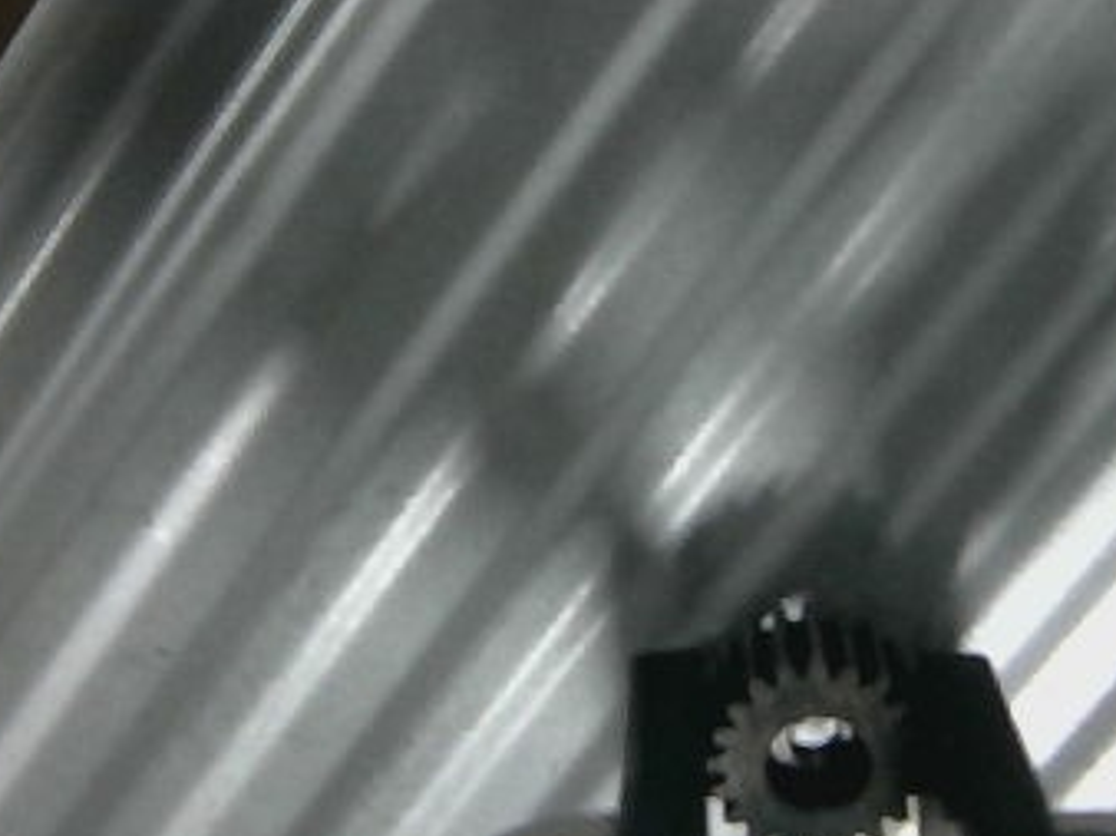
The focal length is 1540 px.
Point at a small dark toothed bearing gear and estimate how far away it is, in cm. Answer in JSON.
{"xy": [810, 735], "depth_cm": 14.9}
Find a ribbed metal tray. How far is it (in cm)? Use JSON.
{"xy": [936, 18], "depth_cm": 14.5}
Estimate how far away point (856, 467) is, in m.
0.154
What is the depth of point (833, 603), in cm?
15.7
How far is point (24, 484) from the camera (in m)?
0.155
